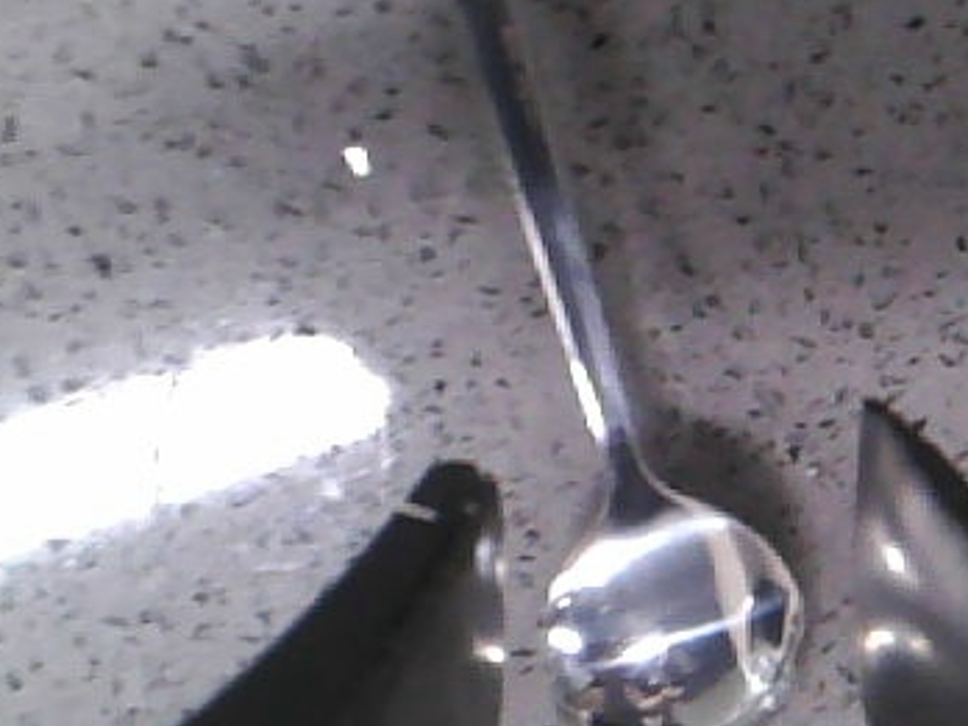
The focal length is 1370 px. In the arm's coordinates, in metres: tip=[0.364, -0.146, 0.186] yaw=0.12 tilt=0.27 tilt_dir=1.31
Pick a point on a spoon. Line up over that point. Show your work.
Spoon: at (618, 496)
Where the gripper would land: (635, 353)
Gap right in the image ≈ -0.003 m
Gap up in the image ≈ -0.021 m
Image right, in the arm's axes = (cos(yaw), sin(yaw)) = (cos(0.12), sin(0.12)) = (0.993, 0.120)
Image up, in the arm's axes = (-sin(yaw), cos(yaw)) = (-0.120, 0.993)
Move = gap right * image right + gap up * image up = -0.003 * (0.993, 0.120) + (-0.021) * (-0.120, 0.993) = (0.000, -0.021) m
New position = tip + move = (0.364, -0.146) + (0.000, -0.021) = (0.364, -0.167) m
Distance to move = sqrt(0.000^2 + (-0.021)^2) = 0.021 m
Lined up before the move (within 0.02 m)? 0.021 >= 0.02, so no
